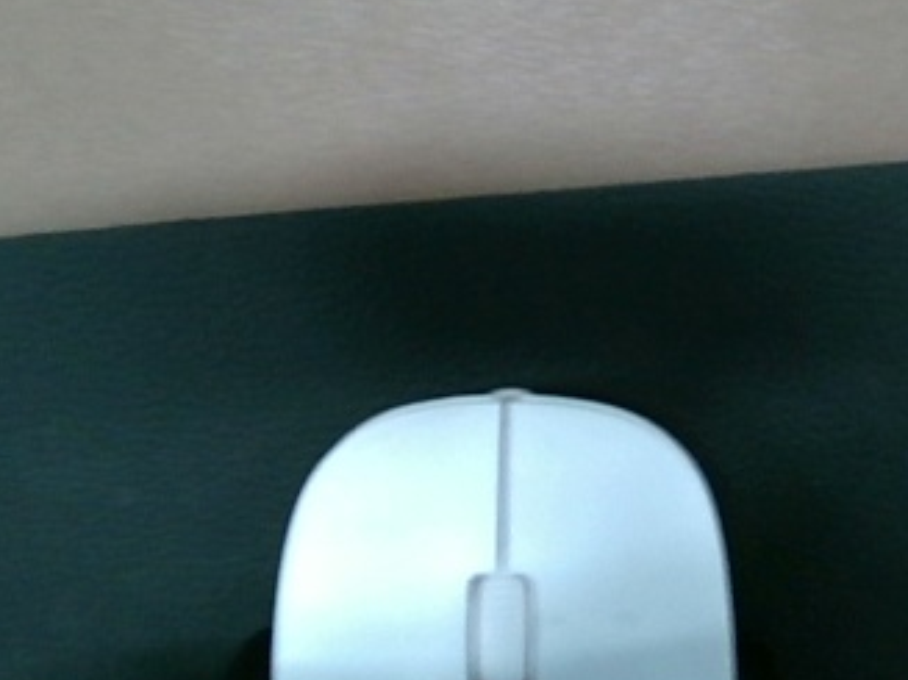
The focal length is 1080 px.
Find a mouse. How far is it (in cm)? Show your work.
Location: (506, 673)
Edges: (270, 663), (734, 663)
Size in pixels = 734 - 270 = 464 px
True size ≈ 5.6 cm
Depth = focal length · true size / size in pixels = 1080 · 5.6 / 464 = 13.0 cm
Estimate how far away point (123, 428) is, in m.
0.147
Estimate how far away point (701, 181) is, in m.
0.141
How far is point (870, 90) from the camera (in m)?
0.141
